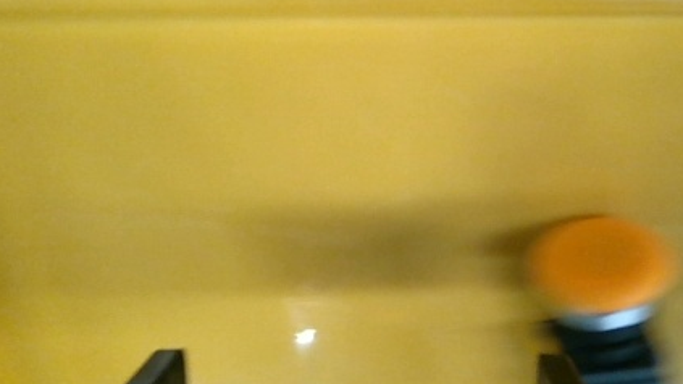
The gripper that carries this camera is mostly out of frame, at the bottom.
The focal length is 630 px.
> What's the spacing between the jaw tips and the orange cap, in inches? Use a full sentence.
The Euclidean distance from the gripper fingertips to the orange cap is 3.0 inches.
